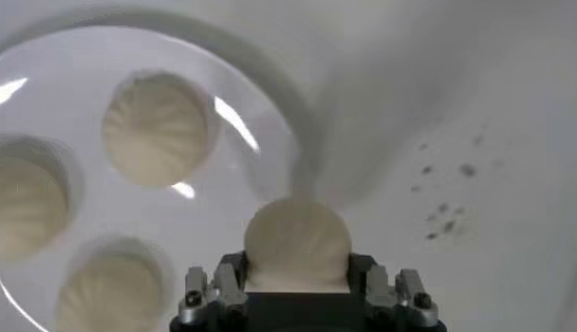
**Question:** From this vantage point, how far off is the white plate at (256, 120) (cm)? Roughly is fine.
**Answer:** 31

**Question:** What's the z-distance of the spot at (162, 40) from the camera (cm)? Roughly is fine.
**Answer:** 29

**Question:** Quick one: depth of the spot at (536, 169) (cm)? Roughly is fine.
**Answer:** 37

**Question:** How far off is the spot at (358, 128) from the white plate at (256, 120) (cm)? Roughly is fine.
**Answer:** 10

**Question:** Looking at this photo, what's the depth of the spot at (358, 128) (cm)? Roughly is fine.
**Answer:** 34

**Question:** Say the depth of the spot at (553, 311). Measure in cm. Roughly is fine.
**Answer:** 39

